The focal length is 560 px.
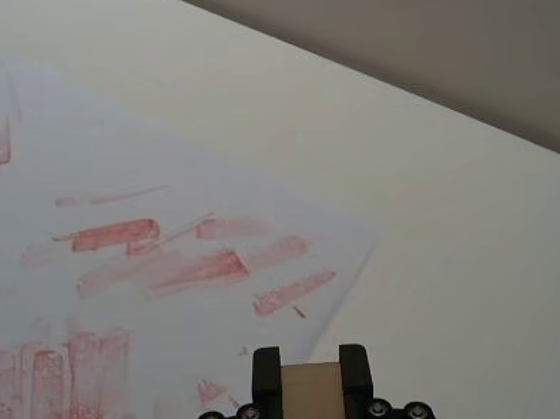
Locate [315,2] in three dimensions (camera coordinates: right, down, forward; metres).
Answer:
(0.022, -0.128, 0.347)

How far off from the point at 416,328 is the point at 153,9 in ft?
0.89

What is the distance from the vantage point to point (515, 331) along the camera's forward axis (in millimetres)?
238

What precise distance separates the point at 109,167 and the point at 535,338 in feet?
0.73

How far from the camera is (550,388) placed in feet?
0.73

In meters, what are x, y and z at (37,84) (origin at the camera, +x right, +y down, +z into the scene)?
(-0.143, -0.074, 0.336)

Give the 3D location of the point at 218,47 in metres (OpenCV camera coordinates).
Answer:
(-0.039, -0.102, 0.358)

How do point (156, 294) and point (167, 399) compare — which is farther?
point (156, 294)

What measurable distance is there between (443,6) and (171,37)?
0.555 feet

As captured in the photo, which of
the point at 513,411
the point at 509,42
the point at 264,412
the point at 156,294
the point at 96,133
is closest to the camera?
the point at 264,412

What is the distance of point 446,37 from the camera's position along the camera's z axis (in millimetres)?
306

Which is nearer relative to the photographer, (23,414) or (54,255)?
(23,414)

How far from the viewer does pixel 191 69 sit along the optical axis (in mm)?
344

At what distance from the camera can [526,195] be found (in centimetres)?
27.8

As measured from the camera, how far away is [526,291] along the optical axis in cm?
24.8

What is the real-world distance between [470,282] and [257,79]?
0.574ft

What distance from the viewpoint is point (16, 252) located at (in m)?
0.27

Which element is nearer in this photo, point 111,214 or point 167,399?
point 167,399

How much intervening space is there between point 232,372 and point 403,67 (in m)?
0.21

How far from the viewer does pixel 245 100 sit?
1.078 feet

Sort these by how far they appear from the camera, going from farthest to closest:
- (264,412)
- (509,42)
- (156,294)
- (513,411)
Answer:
(509,42) > (156,294) > (513,411) > (264,412)

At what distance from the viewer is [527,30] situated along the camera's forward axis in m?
0.27

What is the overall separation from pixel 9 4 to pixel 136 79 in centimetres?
11.9
